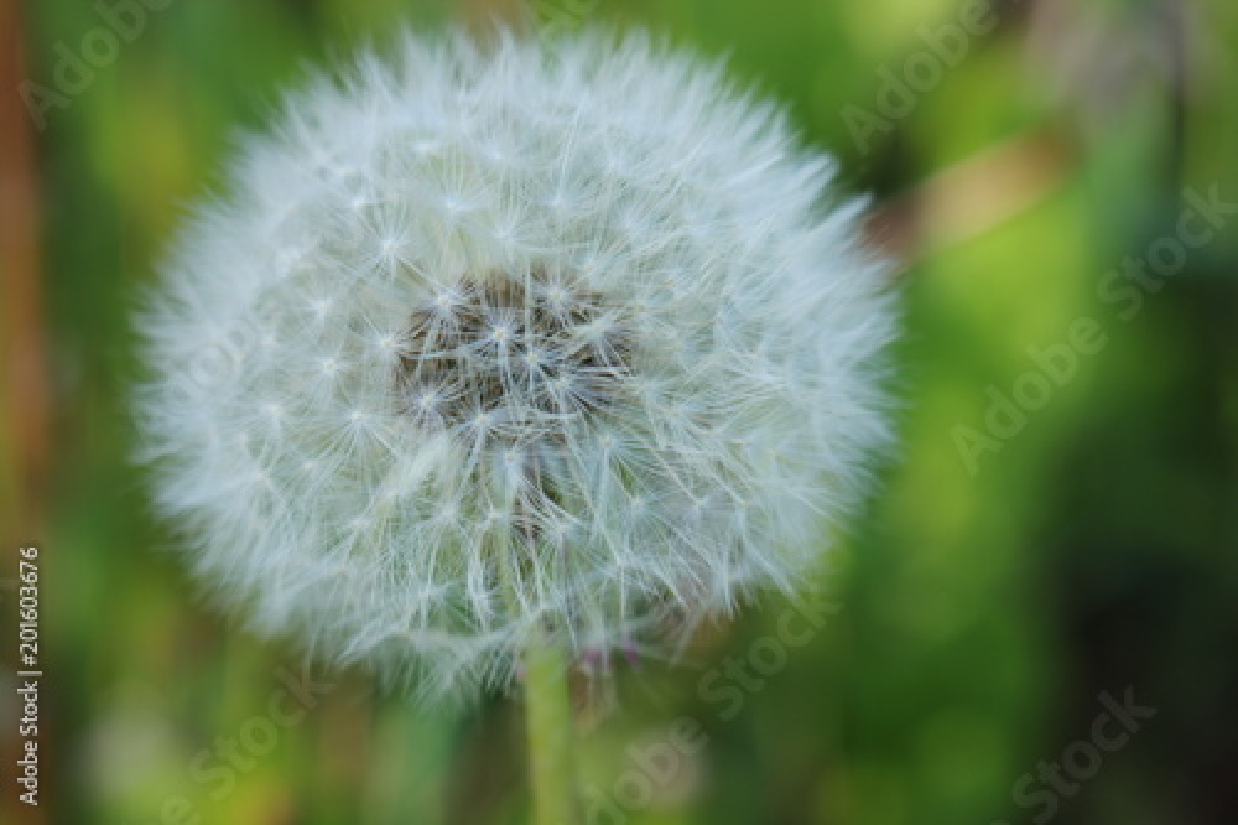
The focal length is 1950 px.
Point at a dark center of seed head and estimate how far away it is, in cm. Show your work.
Position in the image: (511, 357)
Opposite edges: (397, 367), (632, 345)
Span in pixels = √((632 - 397)² + (367 - 345)²) = 236 px
Actual span ≈ 1.4 cm
Depth = focal length · actual span / span in pixels = 1950 · 1.4 / 236 = 11.6 cm
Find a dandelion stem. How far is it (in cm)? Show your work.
Position in the image: (550, 734)
Opposite edges: (543, 635), (558, 823)
Span in pixels = √((558 - 543)² + (823 - 635)²) = 189 px
Actual span ≈ 1.1 cm
Depth = focal length · actual span / span in pixels = 1950 · 1.1 / 189 = 11.3 cm
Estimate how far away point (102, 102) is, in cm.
16.3
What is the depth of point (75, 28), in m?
0.164
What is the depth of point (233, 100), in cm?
16.4
